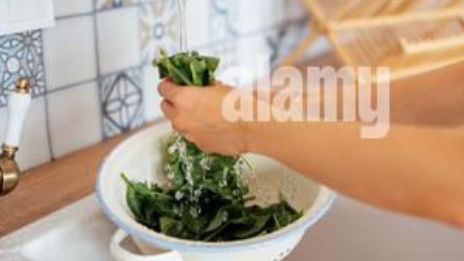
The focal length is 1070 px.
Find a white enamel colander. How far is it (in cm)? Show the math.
Location: (196, 255)
Endpoints: (100, 202), (295, 243)
Span in pixels = sqrt((295 - 100)^2 + (243 - 202)^2) = 199 px
Actual span: about 21.1 cm
Distance from the camera = focal length * actual span / span in pixels = 1070 * 21.1 / 199 = 113.5 cm
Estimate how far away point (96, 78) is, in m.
1.402
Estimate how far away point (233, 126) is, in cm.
102.3
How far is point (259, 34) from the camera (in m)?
1.767
